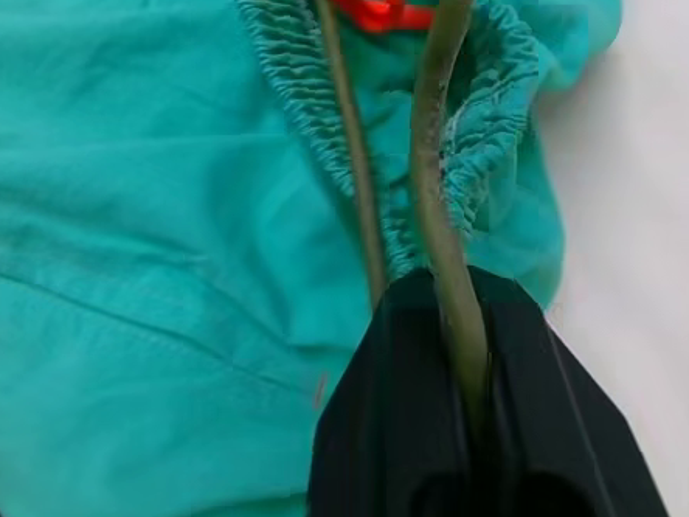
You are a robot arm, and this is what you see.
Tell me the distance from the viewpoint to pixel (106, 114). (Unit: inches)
Estimated at 5.9 inches.
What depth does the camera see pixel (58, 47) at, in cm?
Looks like 15.2 centimetres.
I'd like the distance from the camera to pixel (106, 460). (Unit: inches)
Looks like 5.4 inches.
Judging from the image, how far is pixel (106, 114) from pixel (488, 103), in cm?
Around 9.3 centimetres.
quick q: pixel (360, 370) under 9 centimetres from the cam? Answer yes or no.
Yes.
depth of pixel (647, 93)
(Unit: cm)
It's about 18.7 centimetres away.
